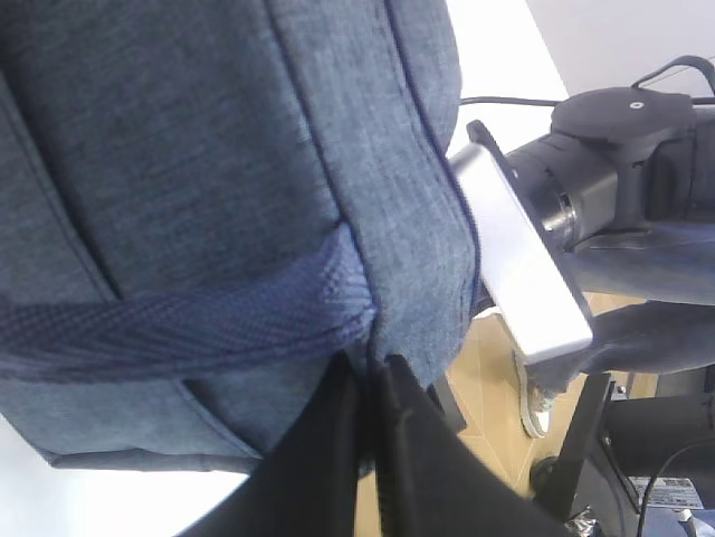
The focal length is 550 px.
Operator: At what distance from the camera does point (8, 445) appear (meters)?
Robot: 0.213
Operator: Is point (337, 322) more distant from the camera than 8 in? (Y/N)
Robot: N
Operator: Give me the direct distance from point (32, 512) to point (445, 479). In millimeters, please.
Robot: 207
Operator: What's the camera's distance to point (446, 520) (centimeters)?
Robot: 6.3
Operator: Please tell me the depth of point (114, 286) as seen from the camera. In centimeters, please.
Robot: 11.3
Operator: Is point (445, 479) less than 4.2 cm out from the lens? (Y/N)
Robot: N
